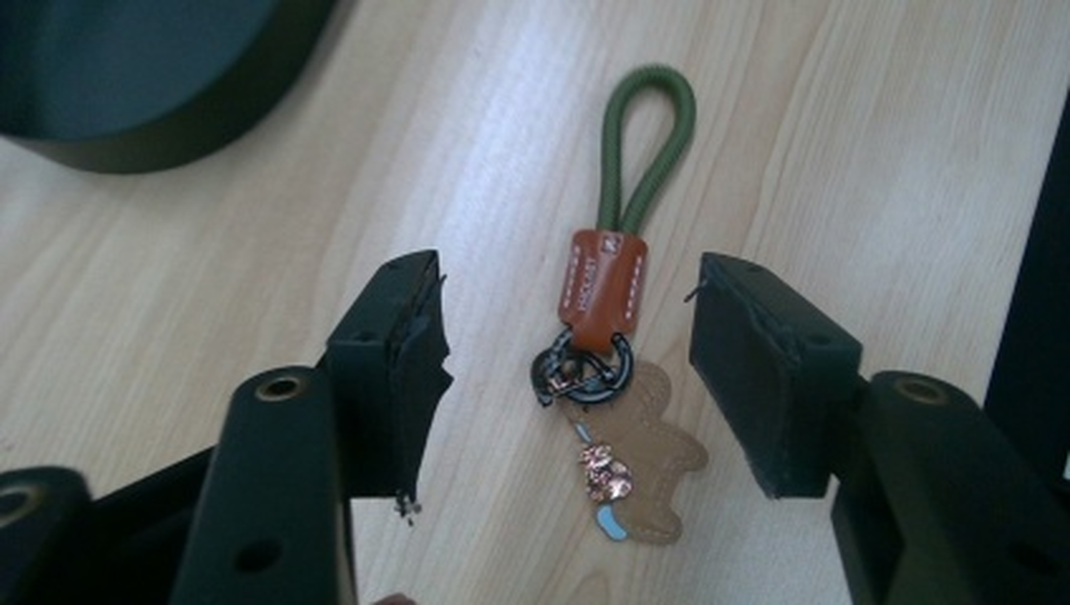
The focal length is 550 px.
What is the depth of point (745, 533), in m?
0.181
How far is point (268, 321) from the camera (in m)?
0.199
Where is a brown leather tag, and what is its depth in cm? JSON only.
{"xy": [659, 452], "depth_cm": 18.5}
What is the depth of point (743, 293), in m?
0.095
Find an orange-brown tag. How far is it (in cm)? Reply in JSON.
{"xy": [606, 258], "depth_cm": 17.9}
